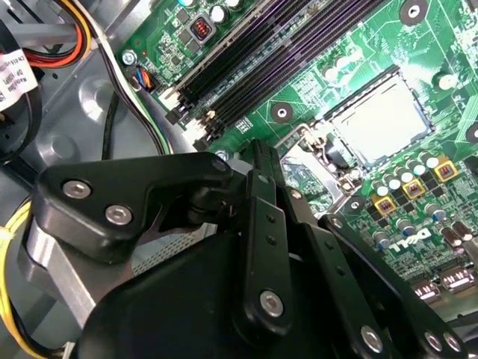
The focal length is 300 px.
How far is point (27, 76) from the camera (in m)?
0.100
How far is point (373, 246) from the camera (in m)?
0.199
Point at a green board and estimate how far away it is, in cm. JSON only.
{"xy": [441, 45], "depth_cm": 14.1}
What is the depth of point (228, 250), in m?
0.082
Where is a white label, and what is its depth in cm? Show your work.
Pixel: (17, 78)
Endpoints: (18, 49), (18, 99)
Span in the image = 99 − 49 = 50 px
Physical span ≈ 1.6 cm
Distance = focal length × physical span / span in the image = 300 × 1.6 / 50 = 9.6 cm
